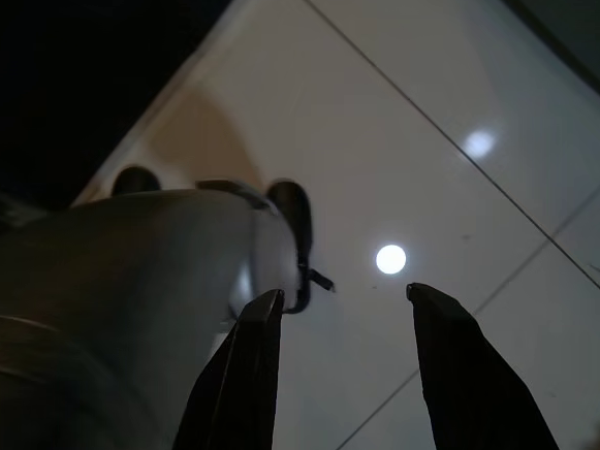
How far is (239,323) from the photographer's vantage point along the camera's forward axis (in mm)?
93

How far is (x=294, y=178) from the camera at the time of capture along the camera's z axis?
625 millimetres

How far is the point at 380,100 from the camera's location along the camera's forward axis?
61.8 cm

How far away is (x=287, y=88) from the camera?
61.4 cm

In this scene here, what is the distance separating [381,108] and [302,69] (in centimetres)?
13.1

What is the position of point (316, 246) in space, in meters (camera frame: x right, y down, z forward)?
(0.026, 0.032, 0.640)

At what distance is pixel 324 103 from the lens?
619 millimetres

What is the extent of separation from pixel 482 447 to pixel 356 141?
1.916ft

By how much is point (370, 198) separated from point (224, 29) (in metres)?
0.33

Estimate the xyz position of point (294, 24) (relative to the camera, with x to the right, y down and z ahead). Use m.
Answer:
(-0.007, -0.293, 0.607)

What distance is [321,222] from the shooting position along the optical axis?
0.64 m

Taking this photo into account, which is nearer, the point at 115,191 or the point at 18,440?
the point at 18,440

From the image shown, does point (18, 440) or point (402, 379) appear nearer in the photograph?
point (18, 440)

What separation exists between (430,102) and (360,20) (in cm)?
15.3

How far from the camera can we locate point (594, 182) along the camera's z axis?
613 millimetres

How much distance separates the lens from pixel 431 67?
0.59 m

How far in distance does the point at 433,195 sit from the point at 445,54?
0.20 meters

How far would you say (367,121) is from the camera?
0.62 m

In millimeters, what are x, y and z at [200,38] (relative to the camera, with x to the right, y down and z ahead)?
(-143, -270, 605)

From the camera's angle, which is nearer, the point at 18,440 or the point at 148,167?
the point at 18,440

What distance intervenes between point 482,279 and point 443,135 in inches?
8.95
